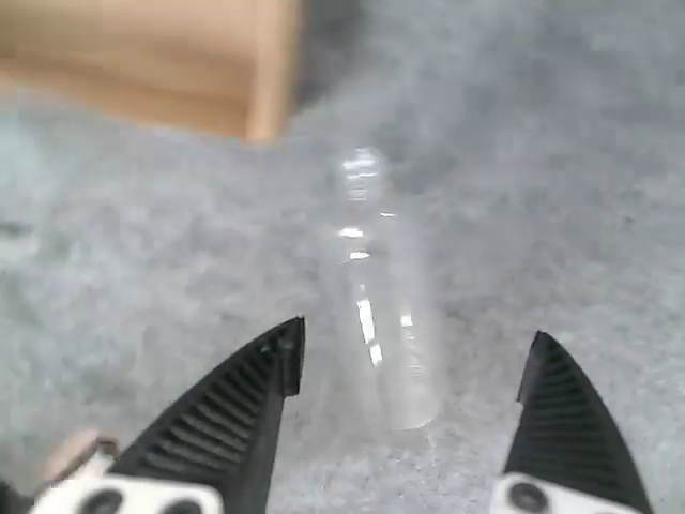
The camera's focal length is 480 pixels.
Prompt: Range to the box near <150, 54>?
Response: 0.188 metres from the camera.

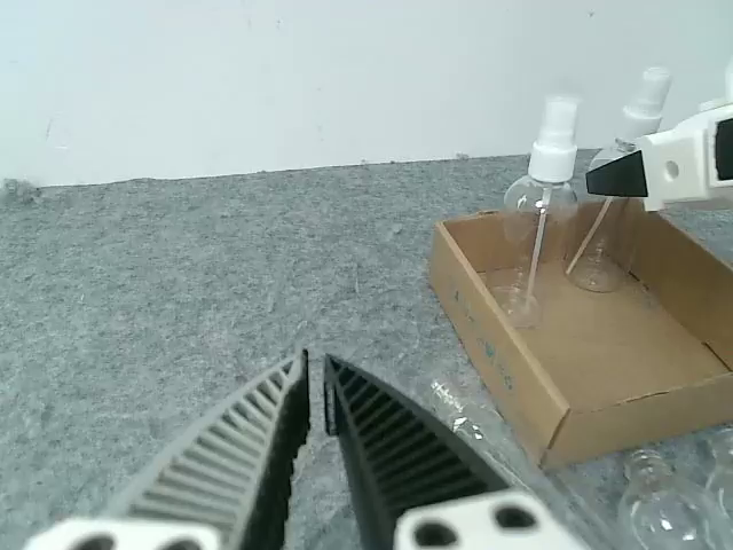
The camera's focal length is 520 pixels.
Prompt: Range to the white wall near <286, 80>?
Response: 0.442 metres from the camera.

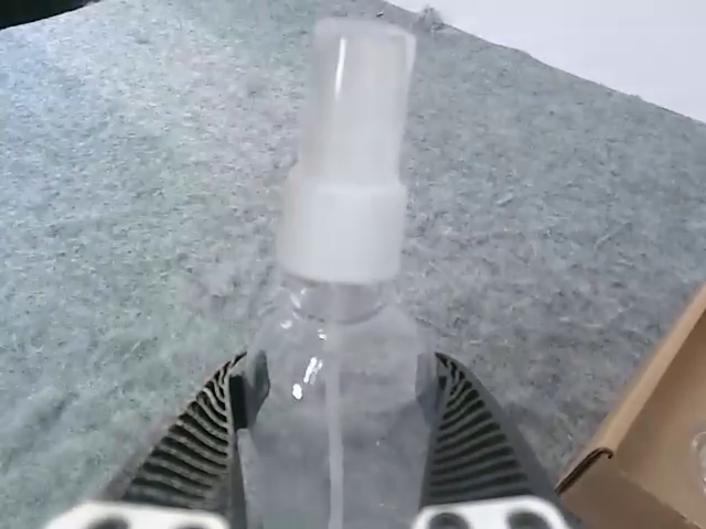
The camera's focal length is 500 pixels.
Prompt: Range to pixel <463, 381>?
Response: 0.113 metres from the camera.

